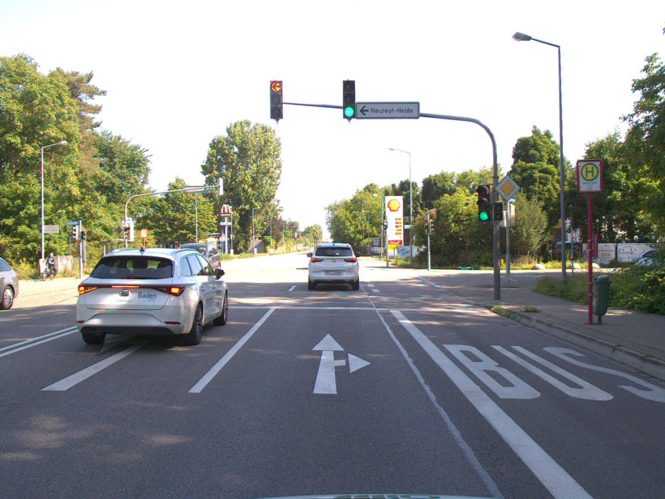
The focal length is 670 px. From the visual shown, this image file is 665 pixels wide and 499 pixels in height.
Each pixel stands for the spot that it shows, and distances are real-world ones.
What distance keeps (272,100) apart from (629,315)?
11791 mm

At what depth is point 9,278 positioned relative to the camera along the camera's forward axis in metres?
18.1

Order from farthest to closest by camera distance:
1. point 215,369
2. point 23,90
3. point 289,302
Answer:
point 23,90 > point 289,302 > point 215,369

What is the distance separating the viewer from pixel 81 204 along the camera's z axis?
181 feet

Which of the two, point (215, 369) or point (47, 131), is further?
point (47, 131)

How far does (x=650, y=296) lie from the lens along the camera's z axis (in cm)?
1565

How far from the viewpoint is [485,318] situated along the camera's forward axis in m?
15.0

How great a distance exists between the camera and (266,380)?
7.70 meters

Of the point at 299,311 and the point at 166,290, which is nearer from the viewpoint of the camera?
the point at 166,290

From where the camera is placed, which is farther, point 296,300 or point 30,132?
point 30,132

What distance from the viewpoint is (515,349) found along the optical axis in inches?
413

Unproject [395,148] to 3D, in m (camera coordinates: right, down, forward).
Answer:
(4.76, -7.28, 50.64)

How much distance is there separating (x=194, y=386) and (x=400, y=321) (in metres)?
7.27

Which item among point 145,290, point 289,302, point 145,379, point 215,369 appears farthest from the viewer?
point 289,302

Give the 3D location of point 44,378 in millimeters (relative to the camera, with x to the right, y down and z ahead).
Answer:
(-3327, 1420, 7865)

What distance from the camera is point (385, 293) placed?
21930 mm

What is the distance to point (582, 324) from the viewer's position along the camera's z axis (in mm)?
12445

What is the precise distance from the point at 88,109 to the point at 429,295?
44.2 meters

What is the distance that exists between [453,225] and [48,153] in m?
30.8

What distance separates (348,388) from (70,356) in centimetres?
430

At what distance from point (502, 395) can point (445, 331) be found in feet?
17.8

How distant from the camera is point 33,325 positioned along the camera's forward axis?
13379 mm

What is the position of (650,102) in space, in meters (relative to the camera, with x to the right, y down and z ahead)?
(15.67, -6.87, 32.59)
